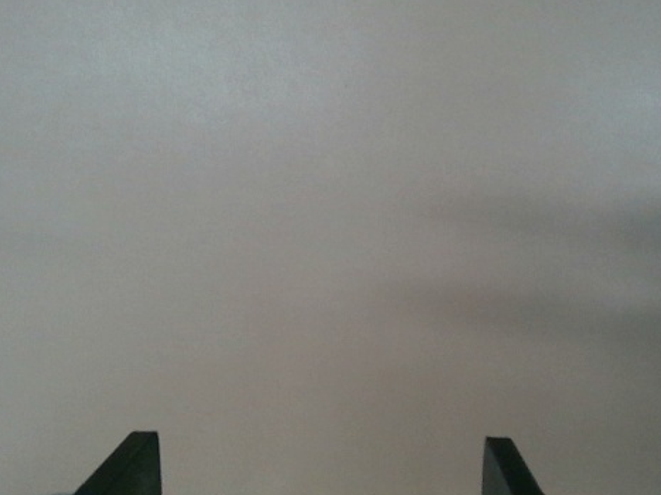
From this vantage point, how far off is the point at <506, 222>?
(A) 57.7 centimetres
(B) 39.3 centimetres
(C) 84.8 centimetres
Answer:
(A) 57.7 centimetres
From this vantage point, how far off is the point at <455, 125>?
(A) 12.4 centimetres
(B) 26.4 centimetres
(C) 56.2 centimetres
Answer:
(C) 56.2 centimetres
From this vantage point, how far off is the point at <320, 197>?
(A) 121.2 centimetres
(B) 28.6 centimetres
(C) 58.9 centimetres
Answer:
(C) 58.9 centimetres
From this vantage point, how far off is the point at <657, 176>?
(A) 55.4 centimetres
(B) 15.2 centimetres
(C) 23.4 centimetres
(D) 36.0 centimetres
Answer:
(A) 55.4 centimetres
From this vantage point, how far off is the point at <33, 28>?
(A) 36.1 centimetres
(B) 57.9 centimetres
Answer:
(B) 57.9 centimetres
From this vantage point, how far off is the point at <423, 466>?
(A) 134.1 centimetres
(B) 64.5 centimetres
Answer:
(B) 64.5 centimetres
